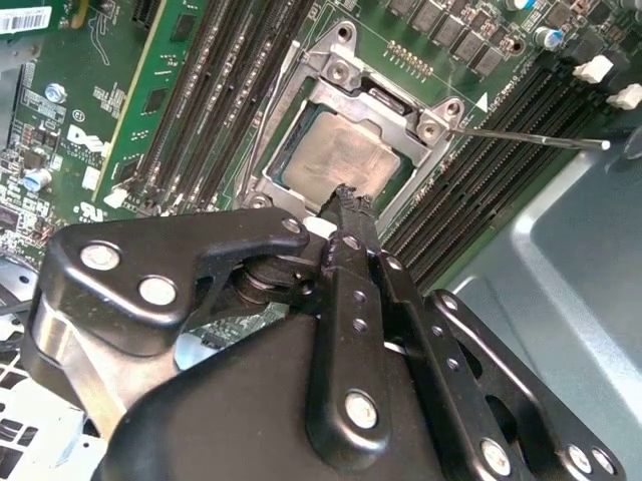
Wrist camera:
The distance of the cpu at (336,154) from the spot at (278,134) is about 1.1 inches.
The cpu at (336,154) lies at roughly 6.9 inches from the camera.
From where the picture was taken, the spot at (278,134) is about 6.9 inches away.
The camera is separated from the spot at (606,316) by 5.6 inches.
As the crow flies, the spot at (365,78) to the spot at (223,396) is 5.5 inches.
